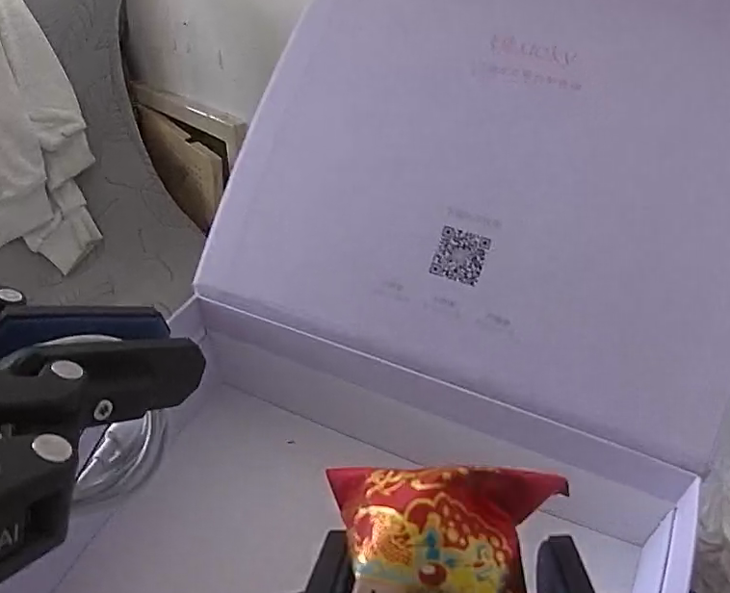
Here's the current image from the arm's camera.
**How far back from the lens is the surface at (318, 478)?
A) 9.7 inches B) 19.0 inches**
A

**distance camera the surface at (441, 376)
A) 8.4 inches B) 5.3 inches**
A

**which is nearer, the surface at (108, 115) or the surface at (396, 292)
A) the surface at (396, 292) B) the surface at (108, 115)**
A

**How far is the surface at (581, 235) from where the picture was taken?
A) 7.9 inches B) 4.6 inches**
A

**Measure how far the surface at (104, 394) and the surface at (441, 376) are from each other.
A) 5.0 inches B) 2.9 inches**
A

**How far does the camera sit from the surface at (104, 394)?
A) 2.4 inches B) 4.8 inches**
B

**how far between the surface at (539, 209) and the surface at (108, 115)
A) 30.3 inches B) 46.6 inches C) 19.7 inches**
A

